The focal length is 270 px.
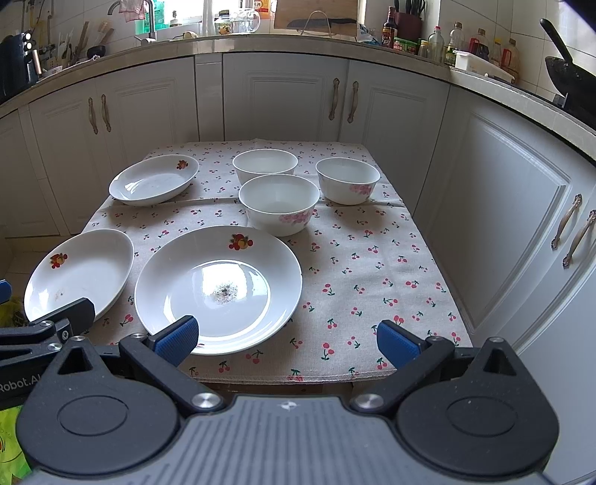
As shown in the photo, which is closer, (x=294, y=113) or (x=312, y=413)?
(x=312, y=413)

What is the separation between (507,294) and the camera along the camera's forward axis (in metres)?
0.560

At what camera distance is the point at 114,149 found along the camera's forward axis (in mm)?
820

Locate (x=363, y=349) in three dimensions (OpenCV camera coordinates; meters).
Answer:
(0.075, 0.094, 0.261)

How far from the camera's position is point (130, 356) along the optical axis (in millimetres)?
72

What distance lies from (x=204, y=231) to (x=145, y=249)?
4.03 inches

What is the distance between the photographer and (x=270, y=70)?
70.5 centimetres

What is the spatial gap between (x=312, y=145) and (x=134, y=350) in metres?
0.667

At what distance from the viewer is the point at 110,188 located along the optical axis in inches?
16.98

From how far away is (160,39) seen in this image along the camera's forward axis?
2.906ft

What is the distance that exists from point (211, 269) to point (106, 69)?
0.822 metres

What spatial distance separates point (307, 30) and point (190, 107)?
2.061 feet

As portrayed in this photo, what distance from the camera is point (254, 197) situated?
403 mm

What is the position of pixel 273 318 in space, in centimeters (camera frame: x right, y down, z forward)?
(-1.5, 6.3, 27.6)

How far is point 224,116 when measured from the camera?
2.623ft

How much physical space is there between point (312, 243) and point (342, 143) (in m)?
0.418

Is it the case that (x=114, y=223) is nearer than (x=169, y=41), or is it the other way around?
(x=114, y=223)

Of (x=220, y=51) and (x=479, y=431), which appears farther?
(x=220, y=51)

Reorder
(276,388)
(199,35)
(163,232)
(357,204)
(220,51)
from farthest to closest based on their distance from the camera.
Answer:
(199,35) → (220,51) → (357,204) → (163,232) → (276,388)

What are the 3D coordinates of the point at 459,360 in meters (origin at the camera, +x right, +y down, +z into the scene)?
(0.058, 0.035, 0.076)

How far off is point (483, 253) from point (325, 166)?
1.852ft

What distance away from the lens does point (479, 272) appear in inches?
27.04

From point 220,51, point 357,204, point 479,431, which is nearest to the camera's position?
point 479,431
